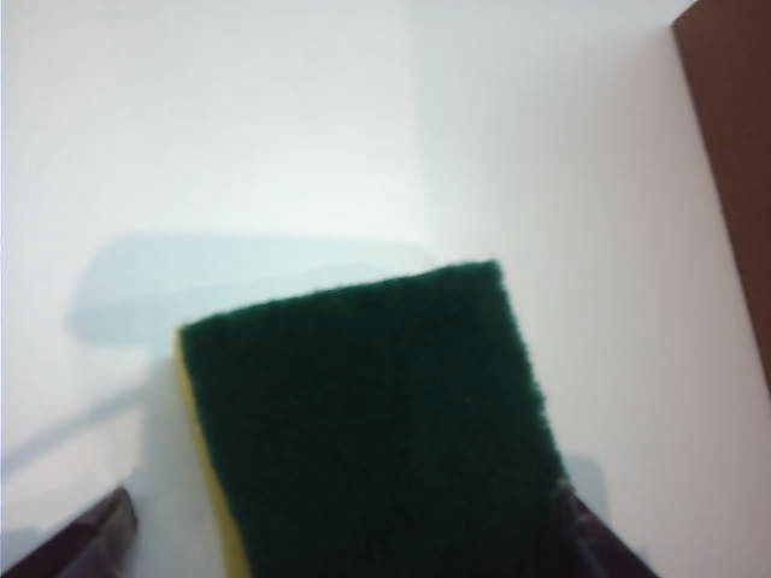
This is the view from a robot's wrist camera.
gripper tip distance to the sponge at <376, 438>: 13 millimetres
